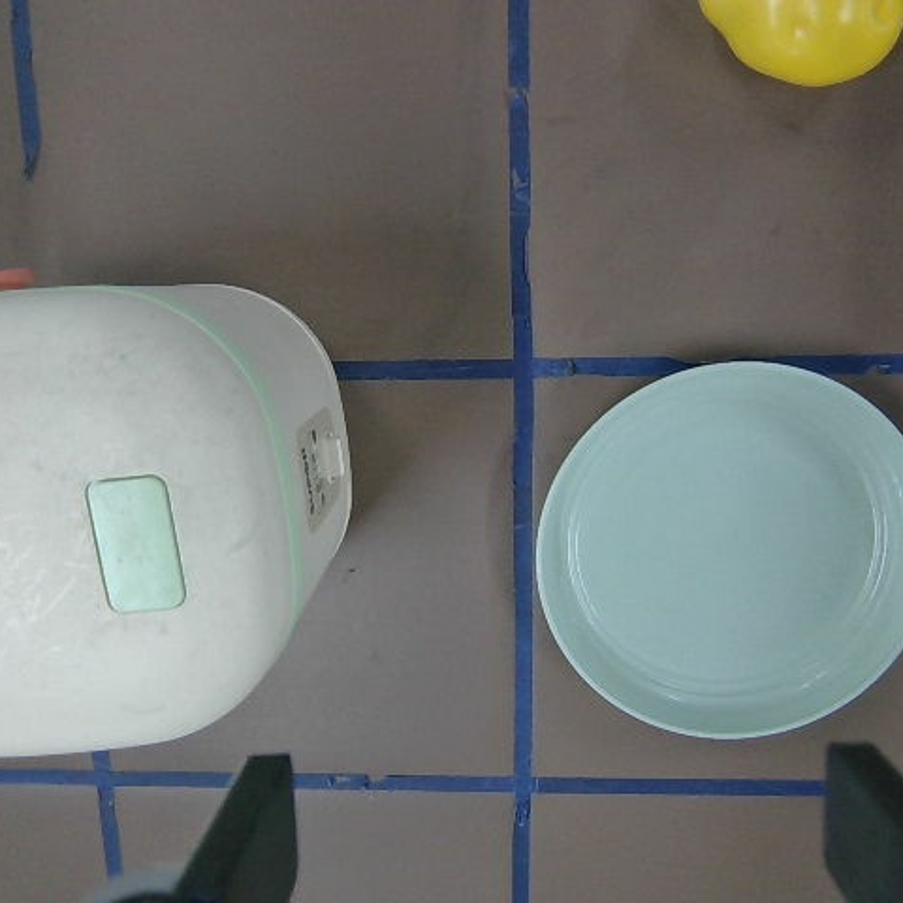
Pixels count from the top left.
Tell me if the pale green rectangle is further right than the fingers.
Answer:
No.
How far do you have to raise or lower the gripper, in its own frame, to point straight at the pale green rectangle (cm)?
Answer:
Up 1.7 centimetres.
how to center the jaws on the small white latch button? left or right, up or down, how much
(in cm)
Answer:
Left 8.3 centimetres and up 3.4 centimetres.
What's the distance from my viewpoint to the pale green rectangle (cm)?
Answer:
About 28.1 centimetres.
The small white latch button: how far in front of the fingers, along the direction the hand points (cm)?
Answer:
About 22.3 centimetres.
